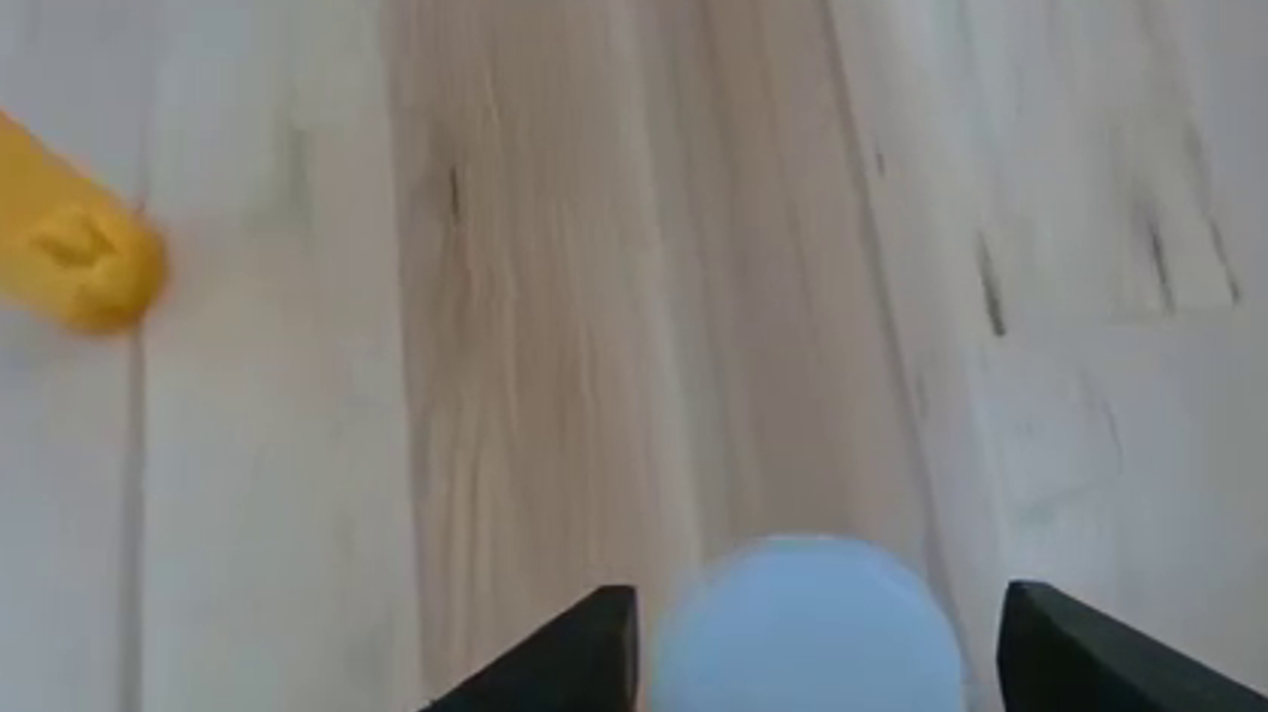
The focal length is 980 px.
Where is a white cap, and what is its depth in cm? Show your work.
Position in the image: (810, 680)
Edge pixels: (650, 696), (967, 696)
Span in the image = 967 - 650 = 317 px
Real span: about 2.7 cm
Depth = focal length * real span / span in the image = 980 * 2.7 / 317 = 8.3 cm
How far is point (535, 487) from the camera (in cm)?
15.0
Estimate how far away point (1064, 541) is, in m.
0.143
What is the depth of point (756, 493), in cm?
14.8
